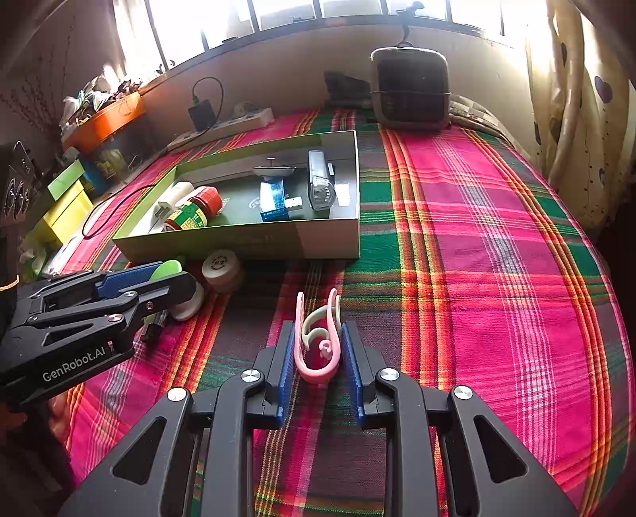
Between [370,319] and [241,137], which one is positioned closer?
[370,319]

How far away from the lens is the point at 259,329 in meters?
0.143

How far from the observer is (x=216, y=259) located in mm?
162

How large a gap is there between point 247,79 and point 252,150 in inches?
14.00

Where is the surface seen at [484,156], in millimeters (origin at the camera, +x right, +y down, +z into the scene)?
(222, -146, 242)

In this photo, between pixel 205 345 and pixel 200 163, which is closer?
pixel 205 345

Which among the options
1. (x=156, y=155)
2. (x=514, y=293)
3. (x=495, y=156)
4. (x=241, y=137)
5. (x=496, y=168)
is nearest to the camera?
(x=514, y=293)

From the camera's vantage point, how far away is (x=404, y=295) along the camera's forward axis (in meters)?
0.140

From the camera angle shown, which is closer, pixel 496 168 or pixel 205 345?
pixel 205 345

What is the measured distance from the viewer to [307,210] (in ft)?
0.678

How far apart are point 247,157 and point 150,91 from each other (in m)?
0.558

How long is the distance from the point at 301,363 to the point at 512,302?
136 millimetres

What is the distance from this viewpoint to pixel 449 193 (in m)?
0.198

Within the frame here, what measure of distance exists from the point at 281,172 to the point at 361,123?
22.3 centimetres

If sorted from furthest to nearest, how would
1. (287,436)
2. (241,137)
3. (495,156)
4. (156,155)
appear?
(156,155)
(241,137)
(495,156)
(287,436)

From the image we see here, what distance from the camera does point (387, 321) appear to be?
0.132 metres

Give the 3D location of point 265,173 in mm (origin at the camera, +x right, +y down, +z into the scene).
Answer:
(-51, -92, 227)

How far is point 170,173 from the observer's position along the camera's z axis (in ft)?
0.875

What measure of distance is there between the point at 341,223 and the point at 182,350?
0.133 m

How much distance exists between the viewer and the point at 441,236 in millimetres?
165

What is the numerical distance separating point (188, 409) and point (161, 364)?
0.334ft

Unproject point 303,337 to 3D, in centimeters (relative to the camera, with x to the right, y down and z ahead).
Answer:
(-0.6, 3.6, 12.2)

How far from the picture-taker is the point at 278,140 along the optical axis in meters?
0.245
